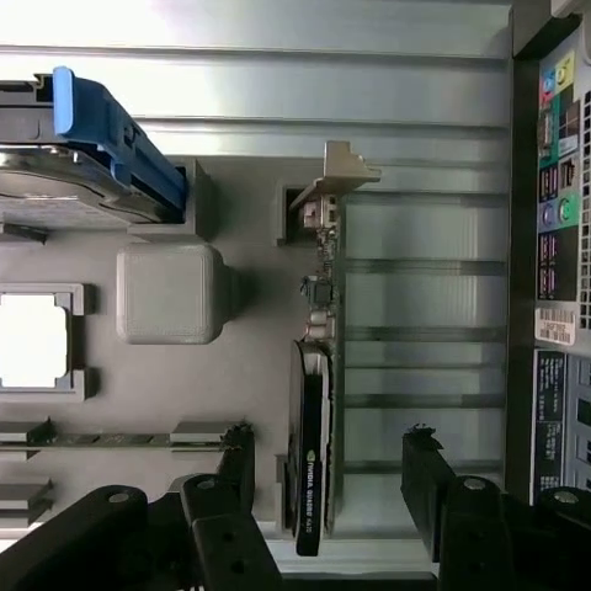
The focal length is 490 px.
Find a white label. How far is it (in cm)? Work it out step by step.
Location: (555, 325)
Edges: (555, 309), (555, 342)
Apparent span = 342 − 309 = 33 px
Actual span ≈ 1.7 cm
Depth = focal length × actual span ÷ apparent span = 490 × 1.7 ÷ 33 = 25.2 cm
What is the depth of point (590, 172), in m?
0.222
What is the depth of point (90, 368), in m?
0.275
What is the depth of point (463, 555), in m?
0.078
